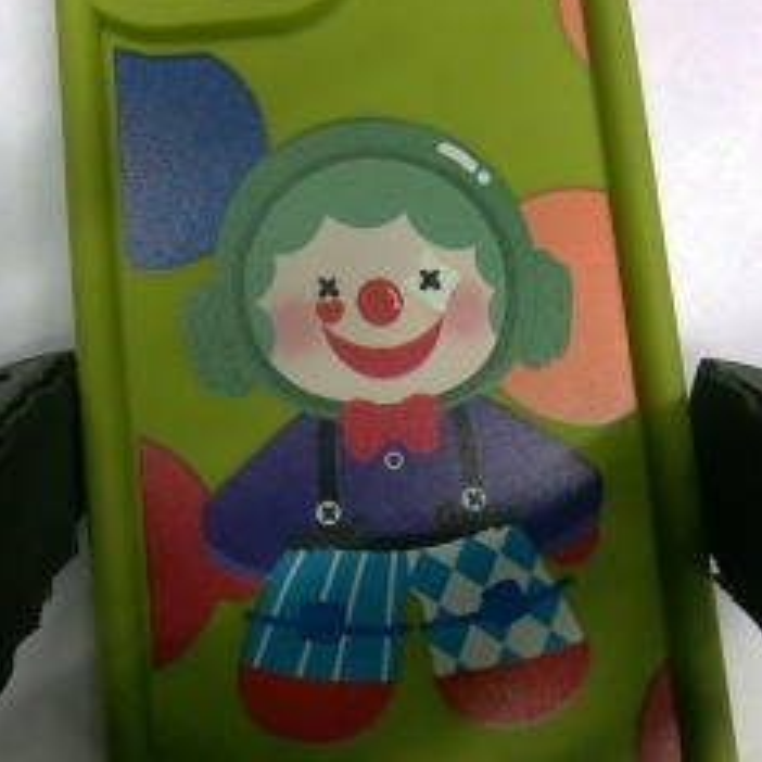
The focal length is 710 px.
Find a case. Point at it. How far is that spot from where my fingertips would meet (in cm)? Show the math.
Where the fingertips would meet: at (376, 419), depth: about 11.4 cm
Case: at (398, 558), depth: about 8.0 cm
Ahead = object depth - fingertip depth = 8.0 - 11.4 = -3.4 cm
Right of the fingertips: about 0.0 cm
Down from the fingertips: about 1.4 cm
Distance = sqrt(ahead^2 + right^2 + down^2) = sqrt((-3.4)^2 + 0.0^2 + 1.4^2) = 3.7 cm
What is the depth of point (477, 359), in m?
0.083
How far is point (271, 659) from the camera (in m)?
0.080
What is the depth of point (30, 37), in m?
0.105
